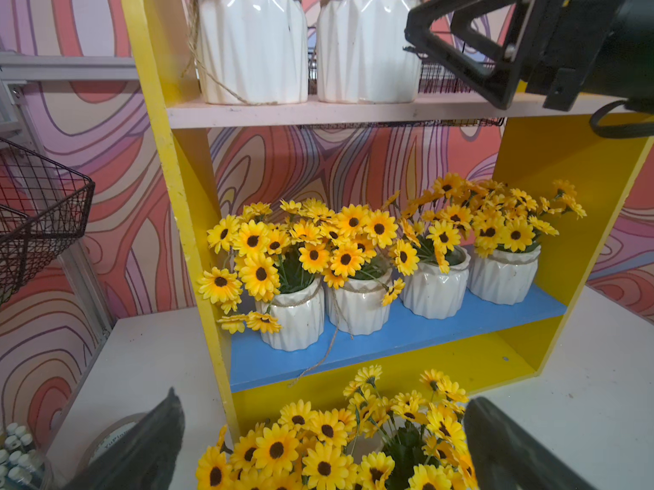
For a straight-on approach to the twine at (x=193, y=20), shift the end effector 3.6 inches left and 5.3 inches up.
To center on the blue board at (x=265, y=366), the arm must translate left.
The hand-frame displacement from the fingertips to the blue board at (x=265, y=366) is 2.7 inches left, 7.2 inches down and 7.3 inches forward.
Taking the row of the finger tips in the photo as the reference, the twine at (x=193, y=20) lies above it.
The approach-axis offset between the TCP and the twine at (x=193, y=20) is 7.3 inches.
